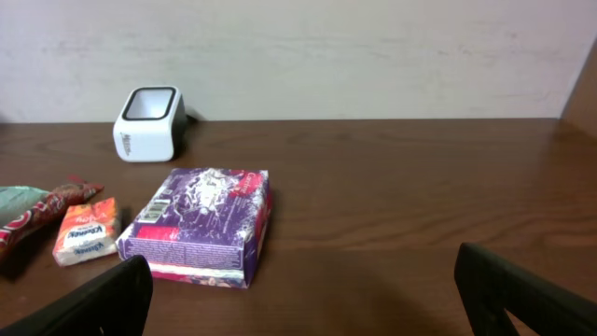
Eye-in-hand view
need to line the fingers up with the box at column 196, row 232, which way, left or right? left
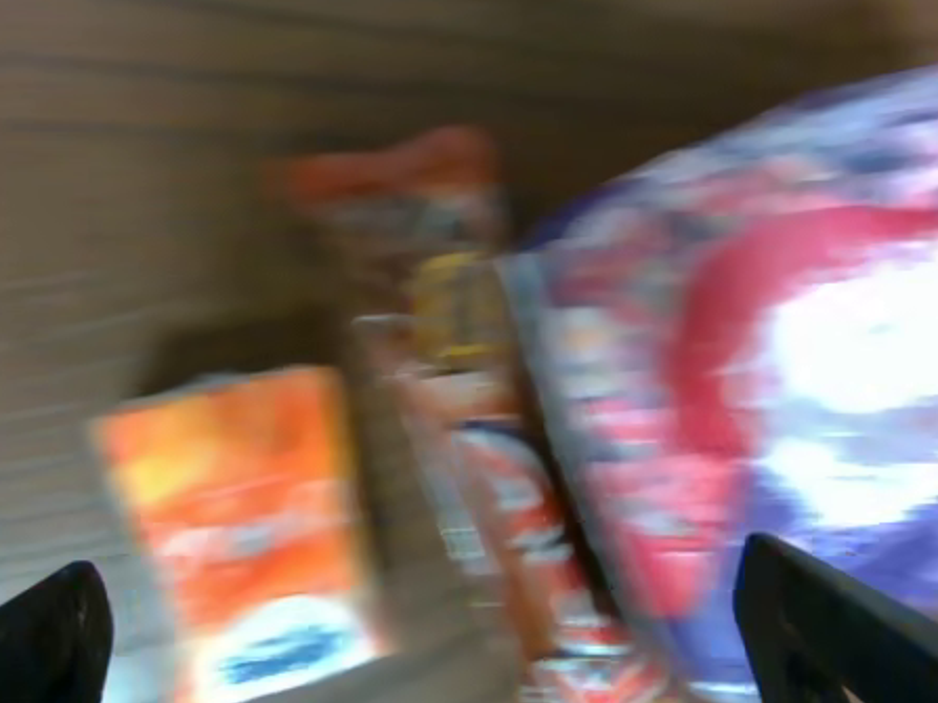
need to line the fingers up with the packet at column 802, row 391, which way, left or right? right
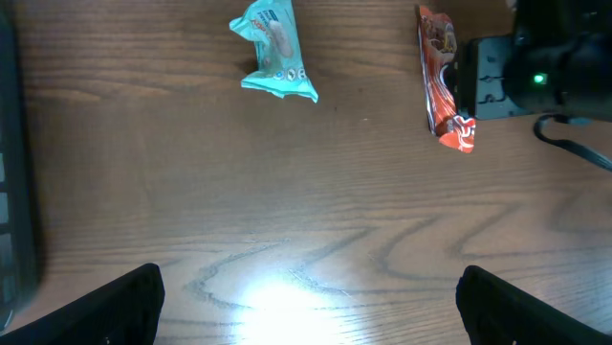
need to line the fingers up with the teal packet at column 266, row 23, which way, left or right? left
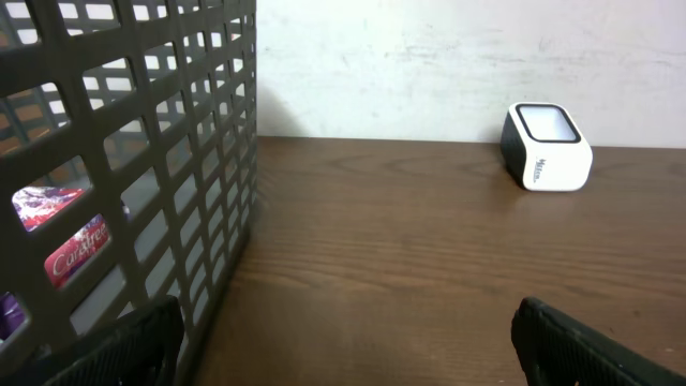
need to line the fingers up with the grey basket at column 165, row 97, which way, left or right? left
